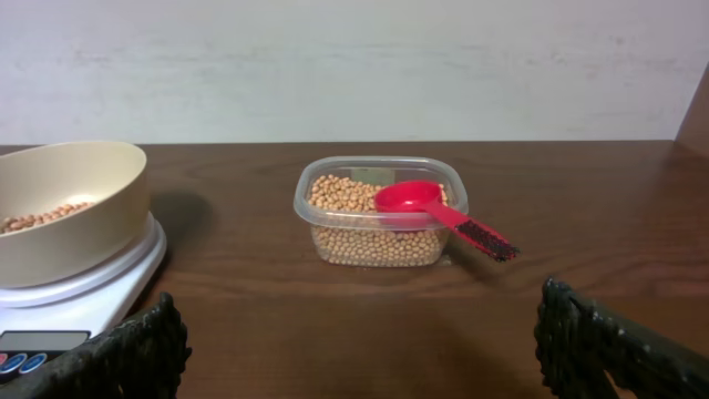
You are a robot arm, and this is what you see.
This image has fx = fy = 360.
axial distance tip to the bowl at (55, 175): 0.263 metres
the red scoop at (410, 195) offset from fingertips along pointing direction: 0.249 metres
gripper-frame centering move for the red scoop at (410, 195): 0.056 metres right, 0.073 metres down
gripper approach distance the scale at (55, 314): 0.141 metres
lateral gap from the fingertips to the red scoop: 0.056 metres right
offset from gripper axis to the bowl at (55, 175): 0.301 metres left, 0.058 metres down
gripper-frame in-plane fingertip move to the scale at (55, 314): 0.231 metres left, 0.127 metres down
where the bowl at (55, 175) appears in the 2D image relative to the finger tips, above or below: above
